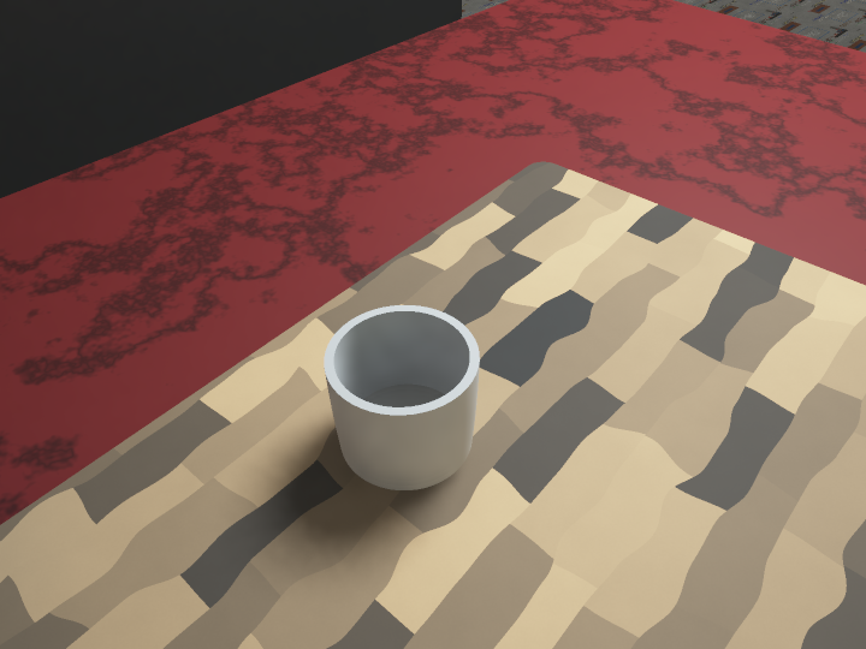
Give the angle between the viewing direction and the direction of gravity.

approximately 48°

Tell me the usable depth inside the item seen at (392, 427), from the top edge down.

approximately 44mm

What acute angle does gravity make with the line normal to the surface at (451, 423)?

approximately 89°

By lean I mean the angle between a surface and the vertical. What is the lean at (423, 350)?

approximately 2°

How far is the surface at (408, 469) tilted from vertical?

approximately 3°

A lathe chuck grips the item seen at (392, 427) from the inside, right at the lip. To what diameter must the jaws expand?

approximately 54mm

